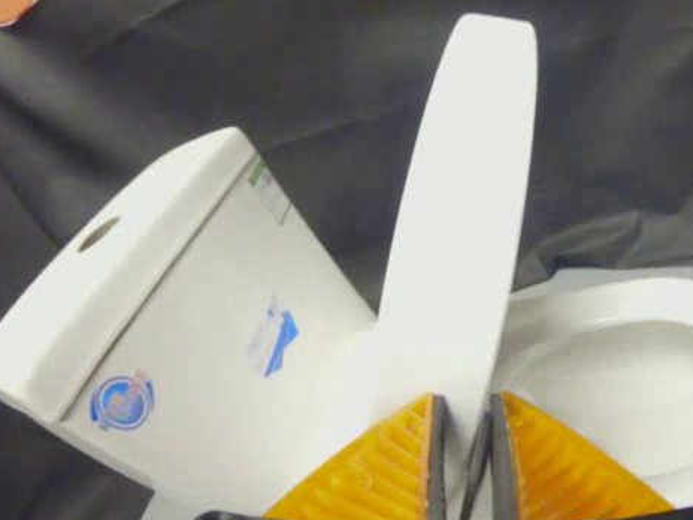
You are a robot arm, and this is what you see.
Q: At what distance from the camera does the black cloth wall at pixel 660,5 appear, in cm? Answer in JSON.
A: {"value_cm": 60.6}
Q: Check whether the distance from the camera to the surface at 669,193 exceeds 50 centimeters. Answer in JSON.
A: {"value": true}
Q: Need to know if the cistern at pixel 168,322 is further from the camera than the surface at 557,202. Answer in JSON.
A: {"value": false}
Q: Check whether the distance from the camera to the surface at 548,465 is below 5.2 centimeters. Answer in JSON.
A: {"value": false}
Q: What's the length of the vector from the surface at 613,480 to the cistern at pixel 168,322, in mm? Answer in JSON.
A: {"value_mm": 332}
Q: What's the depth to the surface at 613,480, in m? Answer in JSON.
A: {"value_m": 0.082}
